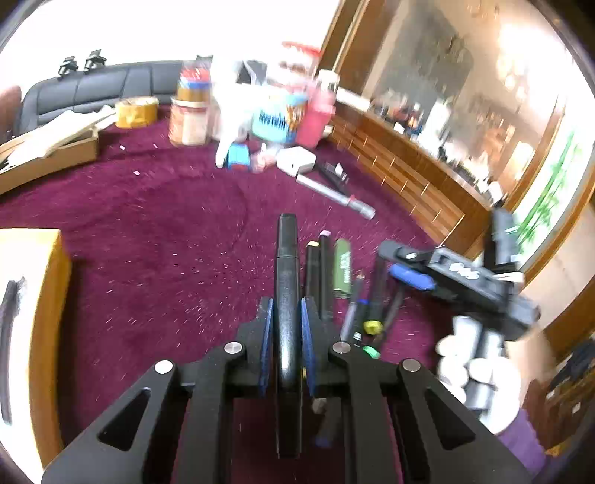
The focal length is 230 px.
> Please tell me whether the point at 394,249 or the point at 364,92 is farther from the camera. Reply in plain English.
The point at 364,92 sits farther back.
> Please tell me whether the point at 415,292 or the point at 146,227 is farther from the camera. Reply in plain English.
The point at 415,292 sits farther back.
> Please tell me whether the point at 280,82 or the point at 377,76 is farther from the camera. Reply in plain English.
The point at 377,76 sits farther back.
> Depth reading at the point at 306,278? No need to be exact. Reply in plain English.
Roughly 0.22 metres.
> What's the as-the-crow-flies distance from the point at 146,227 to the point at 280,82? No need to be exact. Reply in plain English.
It's about 0.33 metres.
